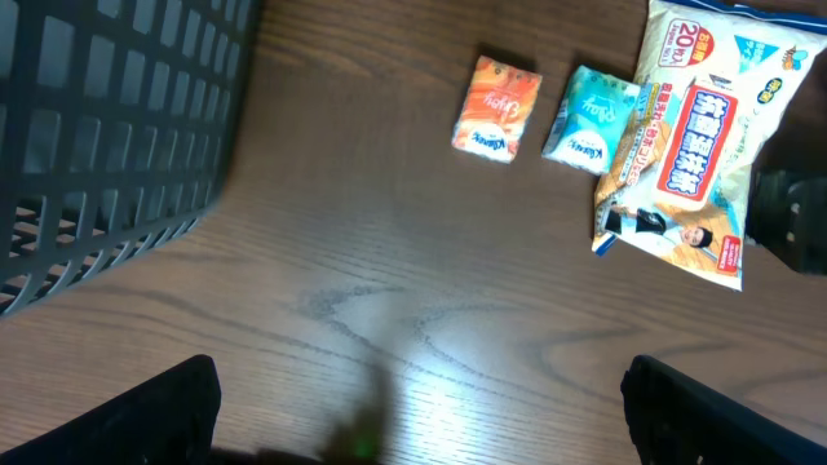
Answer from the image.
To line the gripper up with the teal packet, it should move 5.7 inches to the right and 0.9 inches up.
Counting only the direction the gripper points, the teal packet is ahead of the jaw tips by 10.6 inches.
